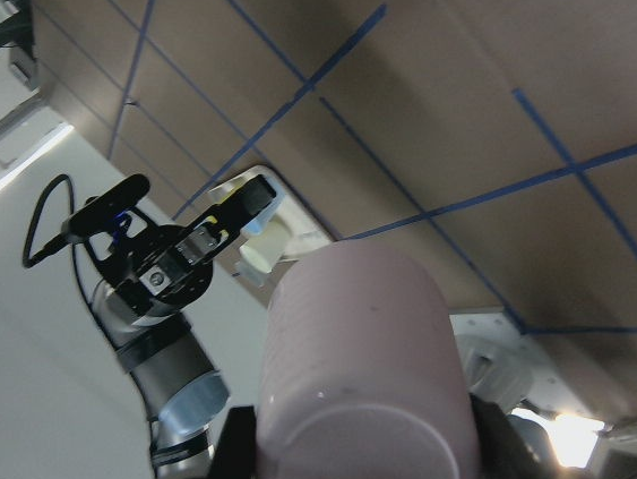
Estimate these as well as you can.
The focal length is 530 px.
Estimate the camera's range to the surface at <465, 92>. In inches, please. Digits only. 20.9
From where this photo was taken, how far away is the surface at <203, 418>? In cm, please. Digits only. 53.1
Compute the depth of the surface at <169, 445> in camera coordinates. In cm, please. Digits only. 54.1
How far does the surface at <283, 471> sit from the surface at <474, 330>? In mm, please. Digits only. 786
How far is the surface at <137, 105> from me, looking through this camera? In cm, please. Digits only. 106.5
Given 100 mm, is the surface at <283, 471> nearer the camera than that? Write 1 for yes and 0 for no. 0
